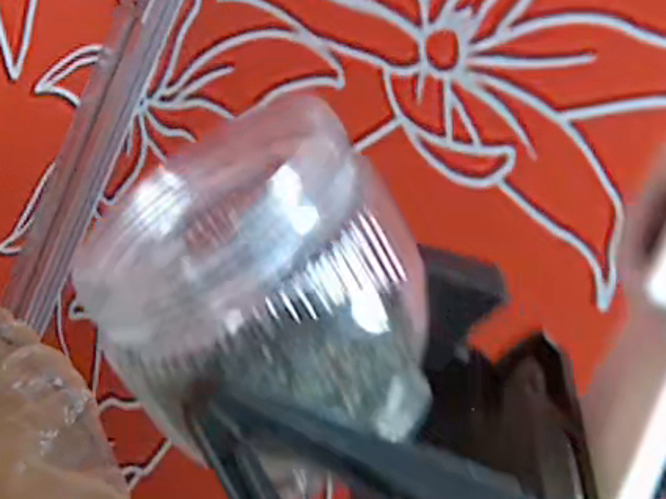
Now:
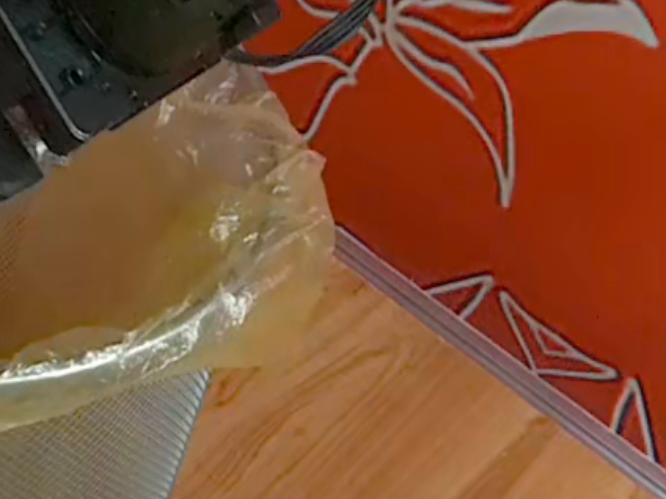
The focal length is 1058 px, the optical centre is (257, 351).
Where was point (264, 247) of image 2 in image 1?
out of view
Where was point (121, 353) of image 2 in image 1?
out of view
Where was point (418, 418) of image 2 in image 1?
out of view
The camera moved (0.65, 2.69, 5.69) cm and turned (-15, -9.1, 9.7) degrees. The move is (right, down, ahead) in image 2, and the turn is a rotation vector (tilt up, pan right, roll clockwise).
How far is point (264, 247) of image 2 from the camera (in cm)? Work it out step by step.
Same point in image 1: out of view, so can't triangulate
Estimated depth ≈ 37.7 cm
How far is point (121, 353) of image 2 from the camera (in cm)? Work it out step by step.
Same point in image 1: out of view, so can't triangulate
Estimated depth ≈ 33.3 cm
